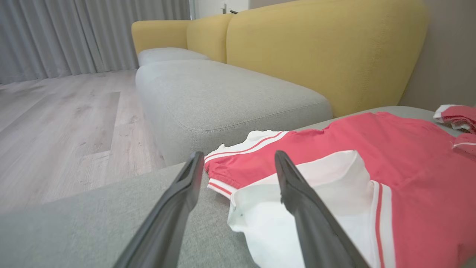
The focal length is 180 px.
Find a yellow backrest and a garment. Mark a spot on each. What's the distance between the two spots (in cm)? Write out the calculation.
Yellow backrest: at (337, 45), depth ~ 62.3 cm
Garment: at (425, 169), depth ~ 20.9 cm
Gap across the image ~ 38.9 cm
Depth gap = 62.3 - 20.9 = 41.4 cm
Total distance = sqrt(gap across the image**2 + depth gap**2) = sqrt(38.9**2 + 41.4**2) = 56.8 cm
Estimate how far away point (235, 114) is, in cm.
47.3
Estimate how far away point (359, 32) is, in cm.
55.6
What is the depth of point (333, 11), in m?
0.624
